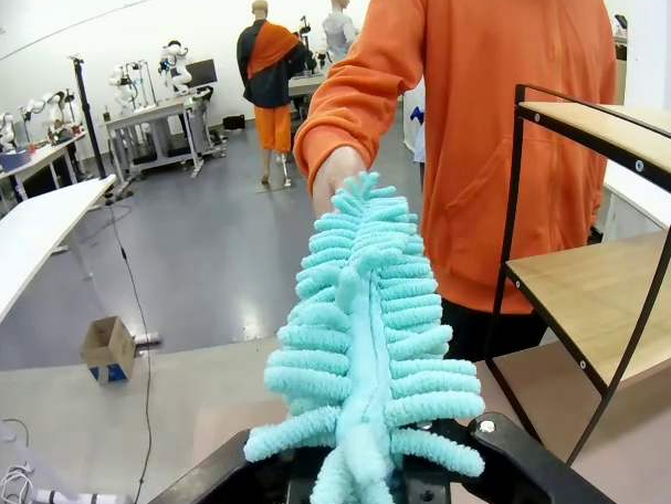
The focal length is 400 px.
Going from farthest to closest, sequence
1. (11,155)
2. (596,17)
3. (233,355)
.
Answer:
(11,155), (233,355), (596,17)

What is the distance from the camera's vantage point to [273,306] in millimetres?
2104

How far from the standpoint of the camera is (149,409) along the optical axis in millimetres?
1556

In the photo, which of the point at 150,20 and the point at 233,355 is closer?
the point at 233,355

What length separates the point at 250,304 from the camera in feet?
7.021

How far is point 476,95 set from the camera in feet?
1.826

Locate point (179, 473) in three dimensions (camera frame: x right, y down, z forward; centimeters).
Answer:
(-60.3, 83.6, 127.9)

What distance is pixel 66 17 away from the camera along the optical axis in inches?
163.41

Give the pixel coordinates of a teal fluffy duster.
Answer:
[364,321]

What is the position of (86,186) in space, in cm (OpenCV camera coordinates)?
(-109.9, -30.5, 151.7)

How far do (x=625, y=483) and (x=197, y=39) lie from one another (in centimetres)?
617.2

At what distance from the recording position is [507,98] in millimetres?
543

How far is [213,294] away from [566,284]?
6.980 ft

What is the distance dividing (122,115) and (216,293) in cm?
303.9

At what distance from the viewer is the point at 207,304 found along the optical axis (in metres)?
2.187

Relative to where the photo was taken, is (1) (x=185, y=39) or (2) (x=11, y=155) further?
(1) (x=185, y=39)

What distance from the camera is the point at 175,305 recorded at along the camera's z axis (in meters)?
2.211

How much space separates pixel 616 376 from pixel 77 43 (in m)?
6.612
